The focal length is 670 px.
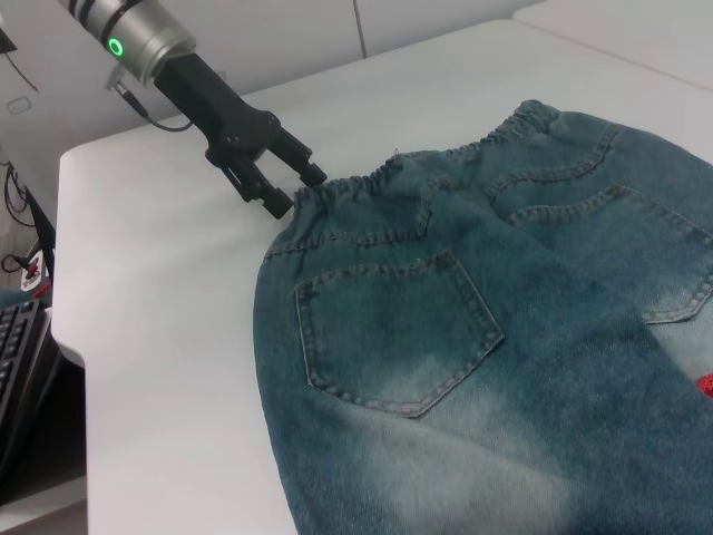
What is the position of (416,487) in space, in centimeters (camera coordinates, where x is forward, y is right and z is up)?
(30.3, 2.3, -9.7)

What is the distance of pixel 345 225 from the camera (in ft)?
1.674

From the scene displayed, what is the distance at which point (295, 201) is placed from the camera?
21.49 inches

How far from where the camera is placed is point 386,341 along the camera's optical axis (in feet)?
1.305

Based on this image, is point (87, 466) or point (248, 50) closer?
point (87, 466)

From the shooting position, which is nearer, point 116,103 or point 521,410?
point 521,410

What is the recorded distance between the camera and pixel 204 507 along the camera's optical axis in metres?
0.326

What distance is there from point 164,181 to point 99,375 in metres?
0.287

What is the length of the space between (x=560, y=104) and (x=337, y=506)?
1.527 ft

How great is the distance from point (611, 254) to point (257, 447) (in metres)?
0.243

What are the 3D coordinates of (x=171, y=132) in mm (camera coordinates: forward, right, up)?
(788, -224, 159)

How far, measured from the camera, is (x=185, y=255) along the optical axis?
53.7 centimetres

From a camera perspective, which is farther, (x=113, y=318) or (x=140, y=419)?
(x=113, y=318)

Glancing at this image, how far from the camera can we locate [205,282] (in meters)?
0.497

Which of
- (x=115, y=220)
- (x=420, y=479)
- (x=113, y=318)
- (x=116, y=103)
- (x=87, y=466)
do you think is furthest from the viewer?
(x=116, y=103)

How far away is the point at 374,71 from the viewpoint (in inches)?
32.41

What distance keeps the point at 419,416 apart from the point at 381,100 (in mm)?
469

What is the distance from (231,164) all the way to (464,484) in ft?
1.014

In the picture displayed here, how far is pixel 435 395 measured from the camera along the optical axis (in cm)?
35.5

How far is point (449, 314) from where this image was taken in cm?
40.6

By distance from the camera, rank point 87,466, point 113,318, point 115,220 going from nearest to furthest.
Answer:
point 87,466
point 113,318
point 115,220

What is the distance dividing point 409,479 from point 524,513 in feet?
0.172

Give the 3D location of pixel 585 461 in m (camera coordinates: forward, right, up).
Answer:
(0.299, 0.097, -0.085)
